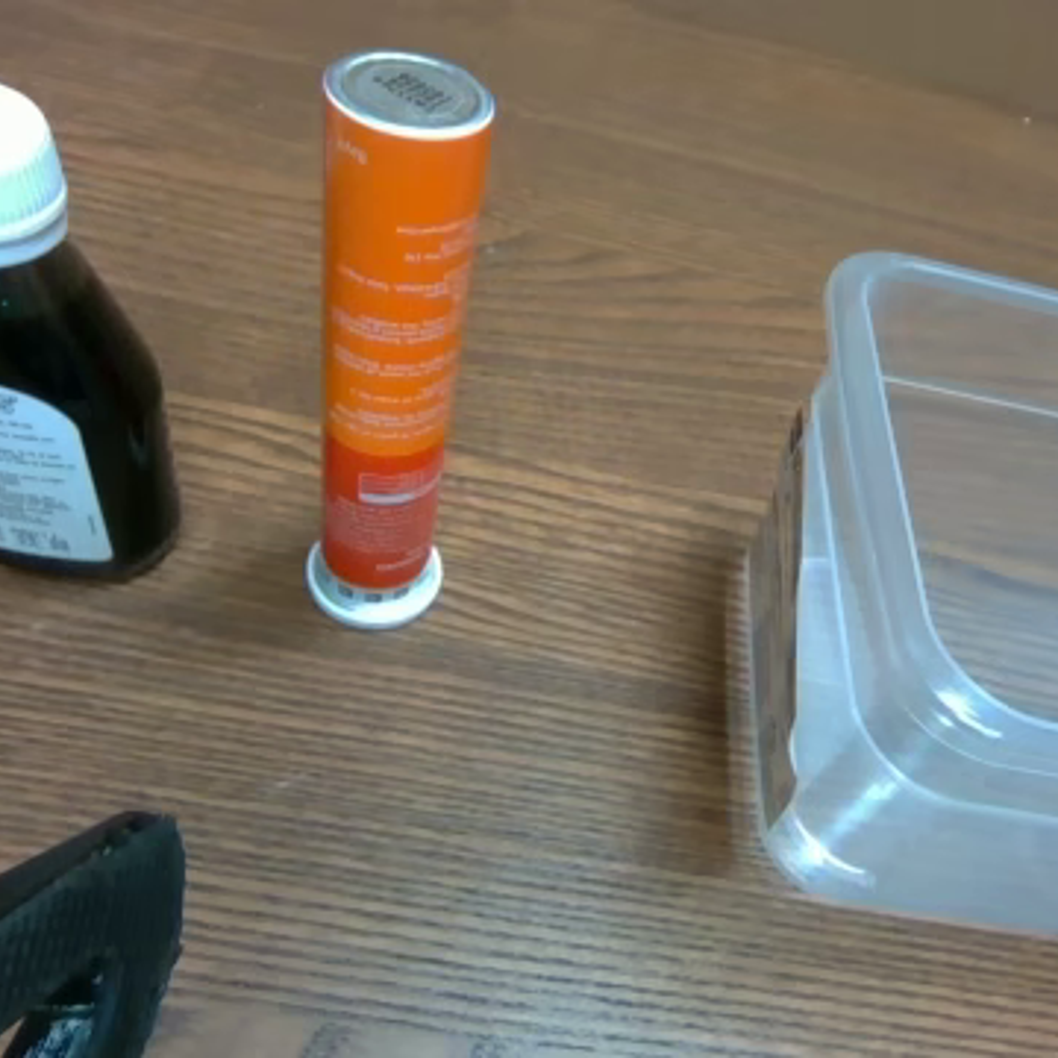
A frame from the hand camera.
If a divider is placed between the orange tube and the dark brown bottle at (x=22, y=377), on which side of it in the image does the dark brown bottle at (x=22, y=377) end up, right or left?
(A) left (B) right
A

If the orange tube were mistakenly moved to exactly where the dark brown bottle at (x=22, y=377) is, would it shift to the left or right?
(A) right (B) left
B

